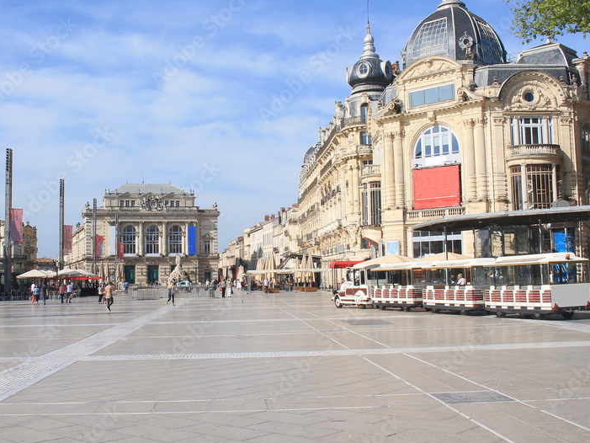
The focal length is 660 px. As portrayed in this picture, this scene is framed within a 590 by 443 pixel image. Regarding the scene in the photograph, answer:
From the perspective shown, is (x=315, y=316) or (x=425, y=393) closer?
(x=425, y=393)

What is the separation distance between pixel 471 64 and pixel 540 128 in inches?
254

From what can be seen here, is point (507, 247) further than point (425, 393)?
Yes

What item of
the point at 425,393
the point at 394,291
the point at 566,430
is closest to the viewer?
the point at 566,430

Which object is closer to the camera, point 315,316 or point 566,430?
point 566,430

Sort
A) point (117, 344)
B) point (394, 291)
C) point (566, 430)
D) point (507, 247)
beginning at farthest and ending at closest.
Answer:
point (507, 247) > point (394, 291) > point (117, 344) > point (566, 430)

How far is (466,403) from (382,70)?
57297 millimetres

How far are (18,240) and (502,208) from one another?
117 feet

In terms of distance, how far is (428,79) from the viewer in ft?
157

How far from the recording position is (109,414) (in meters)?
8.48

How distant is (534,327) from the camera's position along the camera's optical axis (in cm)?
2118

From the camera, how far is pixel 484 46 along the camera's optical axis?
1995 inches

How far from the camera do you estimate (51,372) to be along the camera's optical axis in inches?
477

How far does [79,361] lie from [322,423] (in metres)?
7.49

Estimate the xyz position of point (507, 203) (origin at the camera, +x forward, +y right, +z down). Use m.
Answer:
(45.29, 14.23, -1.23)

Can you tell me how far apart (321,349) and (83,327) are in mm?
11110

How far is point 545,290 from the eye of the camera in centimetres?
2423

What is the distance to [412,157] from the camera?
4859 cm

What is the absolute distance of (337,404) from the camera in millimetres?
9073

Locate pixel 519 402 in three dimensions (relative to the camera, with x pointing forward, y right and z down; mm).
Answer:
(9187, 3036, 2445)

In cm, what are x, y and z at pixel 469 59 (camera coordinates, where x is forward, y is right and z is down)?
(4800, 1250, -1167)

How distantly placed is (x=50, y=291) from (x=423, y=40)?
4071 cm

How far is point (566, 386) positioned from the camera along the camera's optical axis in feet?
34.0
